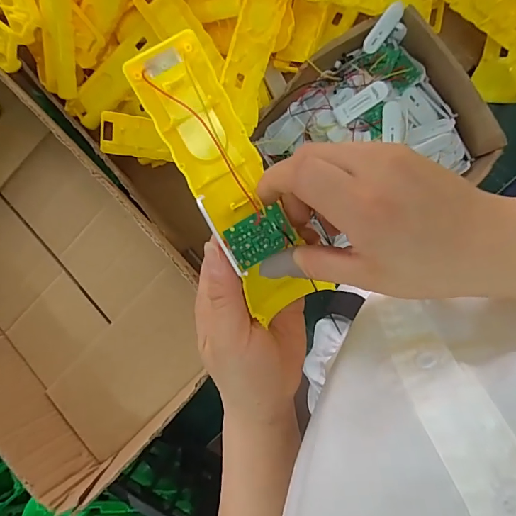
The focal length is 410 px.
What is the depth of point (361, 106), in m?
0.421
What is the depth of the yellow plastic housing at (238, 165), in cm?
23.5
